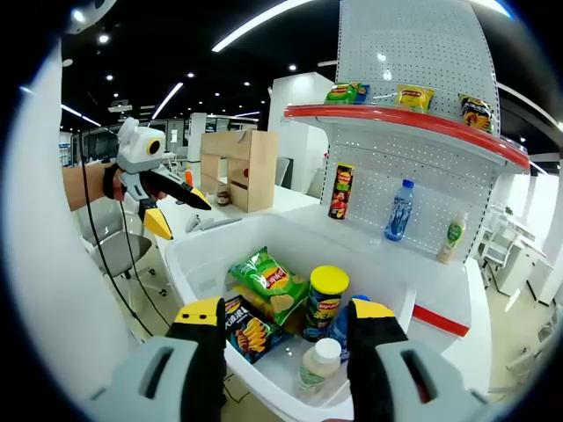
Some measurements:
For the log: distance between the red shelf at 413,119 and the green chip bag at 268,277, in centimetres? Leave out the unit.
46.9

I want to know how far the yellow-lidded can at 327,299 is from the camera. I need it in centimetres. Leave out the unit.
29.4

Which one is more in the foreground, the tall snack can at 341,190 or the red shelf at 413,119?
red shelf

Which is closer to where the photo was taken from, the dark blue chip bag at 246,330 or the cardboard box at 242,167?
dark blue chip bag

